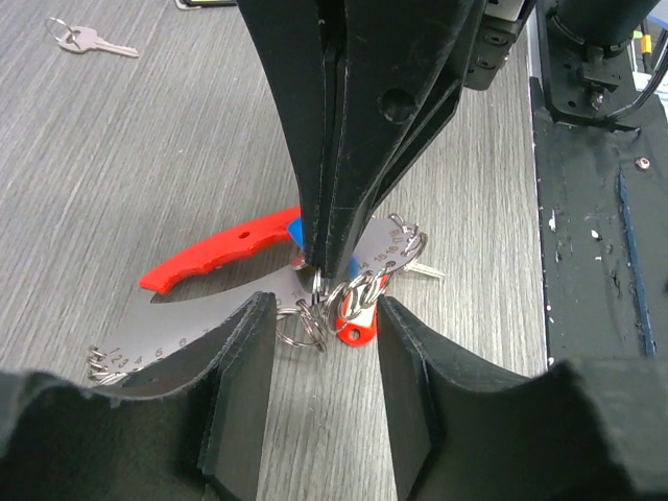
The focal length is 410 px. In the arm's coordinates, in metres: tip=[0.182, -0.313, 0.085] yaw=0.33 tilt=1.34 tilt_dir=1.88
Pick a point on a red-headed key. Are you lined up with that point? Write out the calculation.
Red-headed key: at (355, 332)
Spot straight below the gripper: (322, 318)
Error right in the image ≈ 0.019 m
Error up in the image ≈ 0.007 m, after correcting for the viewing angle (in raw pixels, the point is below the landing spot)
Image right, in the arm's axes = (cos(yaw), sin(yaw)) = (cos(0.33), sin(0.33)) = (0.946, 0.324)
Image up, in the arm's axes = (-sin(yaw), cos(yaw)) = (-0.324, 0.946)
Move = error right · image right + error up · image up = 0.019 · (0.946, 0.324) + 0.007 · (-0.324, 0.946) = (0.016, 0.013) m
Target = tip + move = (0.182, -0.313) + (0.016, 0.013) = (0.198, -0.300) m
Distance to move = √(0.016² + 0.013²) = 0.021 m
Lined up (within 0.02 m)? 0.021 ≥ 0.02, so no
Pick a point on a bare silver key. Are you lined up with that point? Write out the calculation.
Bare silver key: at (89, 42)
Spot straight below the gripper: (322, 318)
Error right in the image ≈ -0.161 m
Error up in the image ≈ 0.205 m
Image right, in the arm's axes = (cos(yaw), sin(yaw)) = (cos(0.33), sin(0.33)) = (0.946, 0.324)
Image up, in the arm's axes = (-sin(yaw), cos(yaw)) = (-0.324, 0.946)
Move = error right · image right + error up · image up = -0.161 · (0.946, 0.324) + 0.205 · (-0.324, 0.946) = (-0.219, 0.142) m
Target = tip + move = (0.182, -0.313) + (-0.219, 0.142) = (-0.037, -0.171) m
Distance to move = √((-0.219)² + 0.142²) = 0.261 m
Lined up (within 0.02 m)? 0.261 ≥ 0.02, so no
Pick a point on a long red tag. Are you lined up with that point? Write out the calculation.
Long red tag: at (219, 251)
Spot straight below the gripper: (322, 318)
Error right in the image ≈ -0.051 m
Error up in the image ≈ 0.044 m
Image right, in the arm's axes = (cos(yaw), sin(yaw)) = (cos(0.33), sin(0.33)) = (0.946, 0.324)
Image up, in the arm's axes = (-sin(yaw), cos(yaw)) = (-0.324, 0.946)
Move = error right · image right + error up · image up = -0.051 · (0.946, 0.324) + 0.044 · (-0.324, 0.946) = (-0.063, 0.025) m
Target = tip + move = (0.182, -0.313) + (-0.063, 0.025) = (0.119, -0.288) m
Distance to move = √((-0.063)² + 0.025²) = 0.068 m
Lined up (within 0.02 m)? 0.068 ≥ 0.02, so no
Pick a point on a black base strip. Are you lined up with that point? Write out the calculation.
Black base strip: at (595, 240)
Spot straight below the gripper: (322, 318)
Error right in the image ≈ 0.176 m
Error up in the image ≈ 0.071 m
Image right, in the arm's axes = (cos(yaw), sin(yaw)) = (cos(0.33), sin(0.33)) = (0.946, 0.324)
Image up, in the arm's axes = (-sin(yaw), cos(yaw)) = (-0.324, 0.946)
Move = error right · image right + error up · image up = 0.176 · (0.946, 0.324) + 0.071 · (-0.324, 0.946) = (0.143, 0.124) m
Target = tip + move = (0.182, -0.313) + (0.143, 0.124) = (0.325, -0.189) m
Distance to move = √(0.143² + 0.124²) = 0.189 m
Lined up (within 0.02 m)? 0.189 ≥ 0.02, so no
